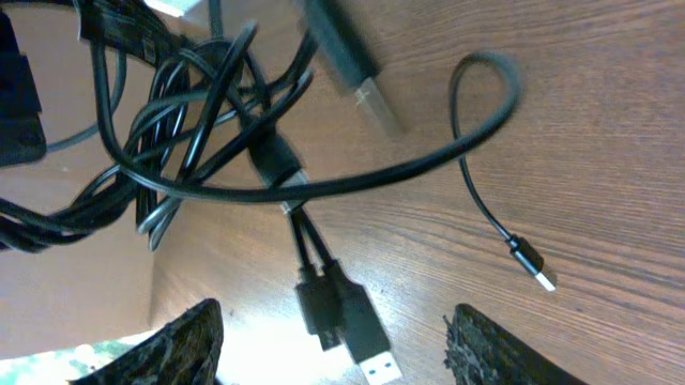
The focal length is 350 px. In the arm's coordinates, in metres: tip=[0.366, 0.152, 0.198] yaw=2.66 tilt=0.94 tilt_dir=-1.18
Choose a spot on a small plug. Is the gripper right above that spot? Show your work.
Small plug: at (532, 262)
Going straight down, the gripper lands at: (559, 268)
Error right in the image ≈ -0.017 m
Error up in the image ≈ 0.004 m
Image right, in the arm's axes = (cos(yaw), sin(yaw)) = (cos(2.66), sin(2.66)) = (-0.886, 0.463)
Image up, in the arm's axes = (-sin(yaw), cos(yaw)) = (-0.463, -0.886)
Move = error right · image right + error up · image up = -0.017 · (-0.886, 0.463) + 0.004 · (-0.463, -0.886) = (0.013, -0.011) m
Goal = tip + move = (0.366, 0.152) + (0.013, -0.011) = (0.379, 0.141) m
Distance to move = √(0.013² + (-0.011)²) = 0.017 m
Lined up (within 0.02 m)? 0.017 < 0.02, so yes
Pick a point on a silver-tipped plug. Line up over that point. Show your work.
Silver-tipped plug: at (368, 102)
Going straight down, the gripper lands at: (559, 268)
Error right in the image ≈ -0.173 m
Error up in the image ≈ 0.166 m
Image right, in the arm's axes = (cos(yaw), sin(yaw)) = (cos(2.66), sin(2.66)) = (-0.886, 0.463)
Image up, in the arm's axes = (-sin(yaw), cos(yaw)) = (-0.463, -0.886)
Move = error right · image right + error up · image up = -0.173 · (-0.886, 0.463) + 0.166 · (-0.463, -0.886) = (0.076, -0.227) m
Goal = tip + move = (0.366, 0.152) + (0.076, -0.227) = (0.442, -0.075) m
Distance to move = √(0.076² + (-0.227)²) = 0.239 m
Lined up to begin with (within 0.02 m)? 0.239 ≥ 0.02, so no
